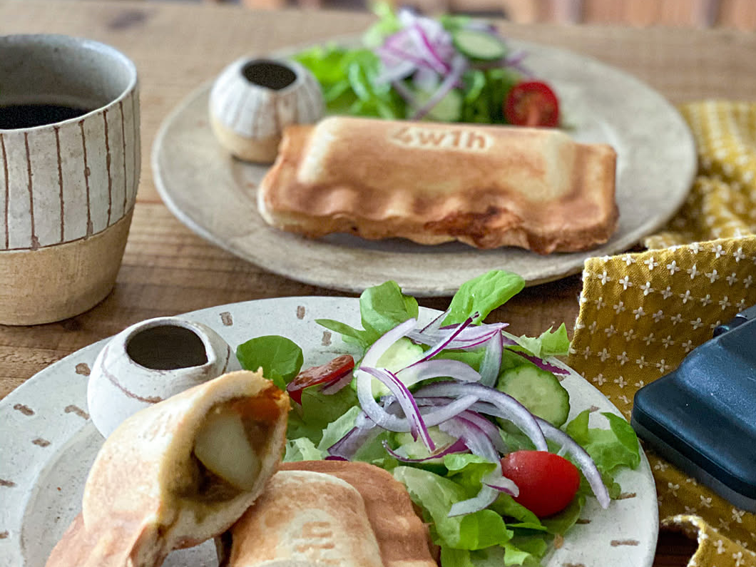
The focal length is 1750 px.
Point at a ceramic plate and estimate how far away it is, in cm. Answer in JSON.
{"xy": [449, 264], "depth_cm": 72.6}
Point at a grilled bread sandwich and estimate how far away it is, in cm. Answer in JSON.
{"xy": [441, 185], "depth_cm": 74.3}
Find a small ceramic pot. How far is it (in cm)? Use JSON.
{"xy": [153, 367], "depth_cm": 59.1}
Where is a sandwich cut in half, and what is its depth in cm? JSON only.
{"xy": [167, 485], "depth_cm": 52.7}
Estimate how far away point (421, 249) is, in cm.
73.9
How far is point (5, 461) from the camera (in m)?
0.596
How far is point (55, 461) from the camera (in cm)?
59.9
